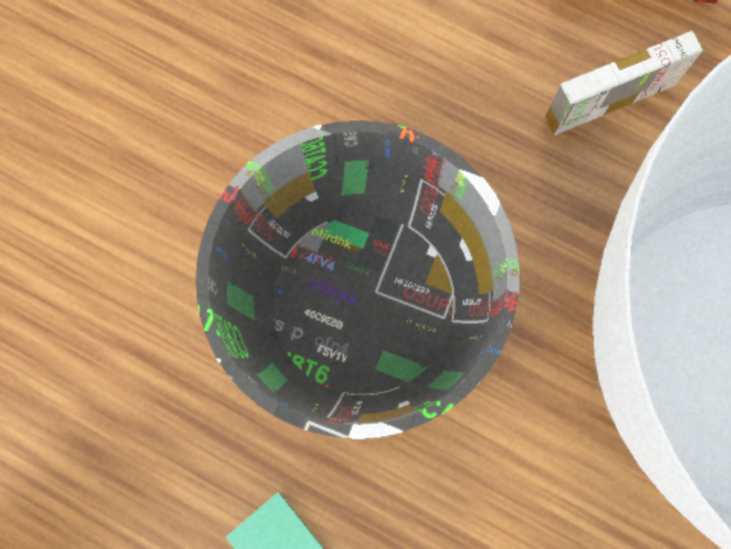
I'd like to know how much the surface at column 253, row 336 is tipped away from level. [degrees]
70
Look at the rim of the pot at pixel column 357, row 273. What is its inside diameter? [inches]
5
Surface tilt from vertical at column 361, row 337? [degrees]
90
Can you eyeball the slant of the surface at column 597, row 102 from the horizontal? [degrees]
90
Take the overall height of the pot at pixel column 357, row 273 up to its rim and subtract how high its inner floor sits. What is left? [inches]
3
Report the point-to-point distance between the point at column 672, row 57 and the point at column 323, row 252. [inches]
7
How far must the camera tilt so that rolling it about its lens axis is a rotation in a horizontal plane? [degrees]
12
